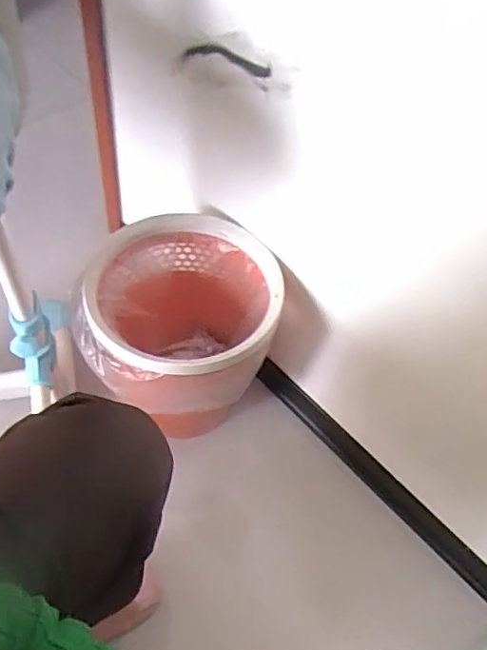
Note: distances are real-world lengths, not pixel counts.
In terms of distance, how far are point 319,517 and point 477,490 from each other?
30.0 centimetres

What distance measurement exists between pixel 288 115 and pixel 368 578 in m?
0.729

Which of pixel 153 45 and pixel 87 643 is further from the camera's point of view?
pixel 153 45

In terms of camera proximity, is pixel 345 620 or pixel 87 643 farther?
pixel 345 620

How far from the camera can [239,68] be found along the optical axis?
0.683 m

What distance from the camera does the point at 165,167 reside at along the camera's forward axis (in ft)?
3.501

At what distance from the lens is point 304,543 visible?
1.012m

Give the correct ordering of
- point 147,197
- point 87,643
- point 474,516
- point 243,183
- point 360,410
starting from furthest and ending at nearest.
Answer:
point 147,197, point 243,183, point 360,410, point 474,516, point 87,643

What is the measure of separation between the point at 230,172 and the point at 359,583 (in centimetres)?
72.5

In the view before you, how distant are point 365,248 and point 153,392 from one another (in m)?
0.527

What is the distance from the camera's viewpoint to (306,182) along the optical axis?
927 millimetres

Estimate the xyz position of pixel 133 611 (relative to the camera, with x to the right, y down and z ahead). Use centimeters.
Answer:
(-14.7, 38.6, 72.5)

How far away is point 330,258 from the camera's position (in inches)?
43.31

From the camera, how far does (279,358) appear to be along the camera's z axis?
3.088ft

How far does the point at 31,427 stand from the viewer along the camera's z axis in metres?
0.474

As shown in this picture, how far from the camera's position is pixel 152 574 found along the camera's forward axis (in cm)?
75.0

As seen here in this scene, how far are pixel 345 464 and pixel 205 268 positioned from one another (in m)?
0.407

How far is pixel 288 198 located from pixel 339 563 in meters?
0.633

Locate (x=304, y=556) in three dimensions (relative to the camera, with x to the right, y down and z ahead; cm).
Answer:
(11.2, 42.1, 101.1)

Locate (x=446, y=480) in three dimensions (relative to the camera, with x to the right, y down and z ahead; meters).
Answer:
(0.295, 0.227, 0.836)

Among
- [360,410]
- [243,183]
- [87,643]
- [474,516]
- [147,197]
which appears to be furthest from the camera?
[147,197]

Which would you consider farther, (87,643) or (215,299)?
(215,299)

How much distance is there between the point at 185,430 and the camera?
89.8cm
